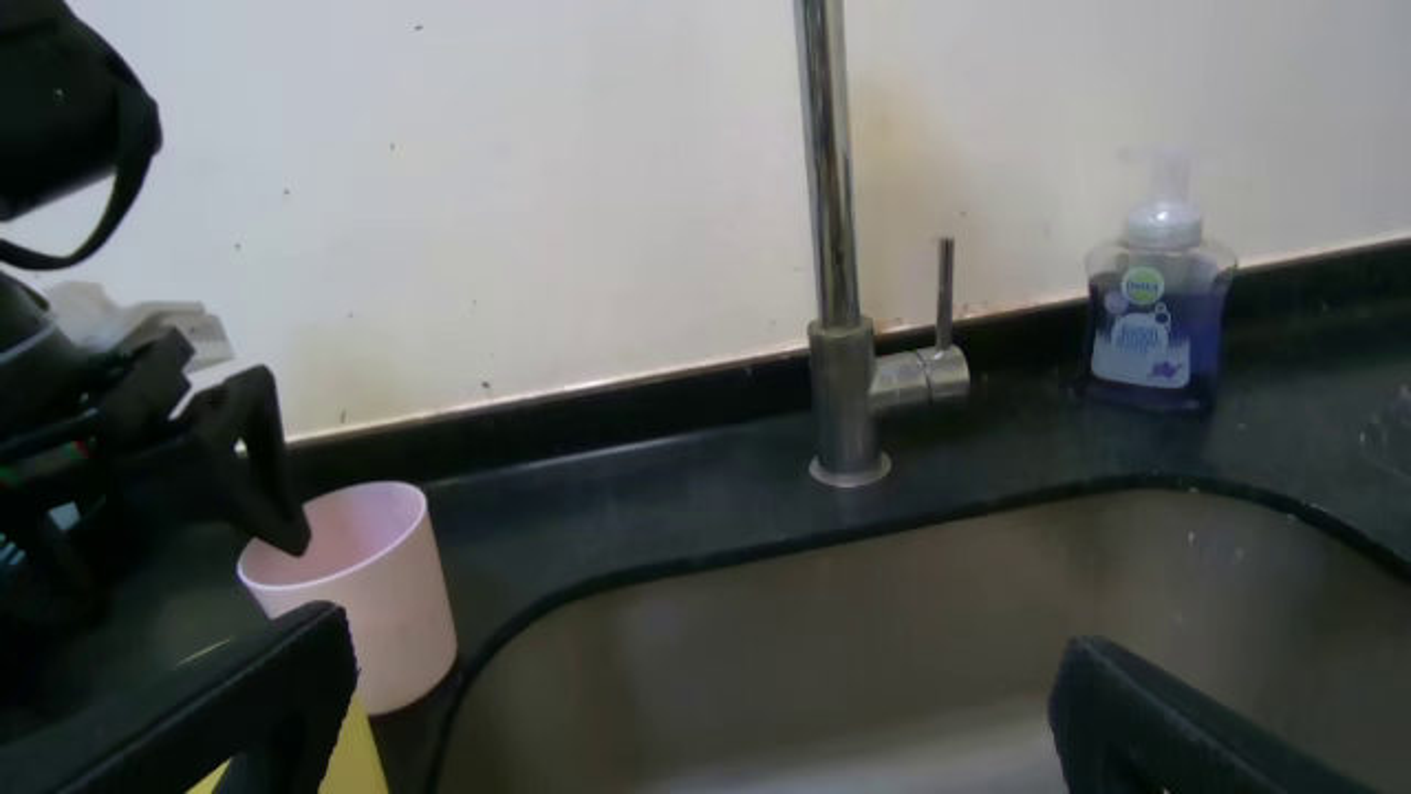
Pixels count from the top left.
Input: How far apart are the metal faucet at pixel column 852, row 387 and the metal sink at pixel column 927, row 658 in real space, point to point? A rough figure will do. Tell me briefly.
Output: Just about 16 cm.
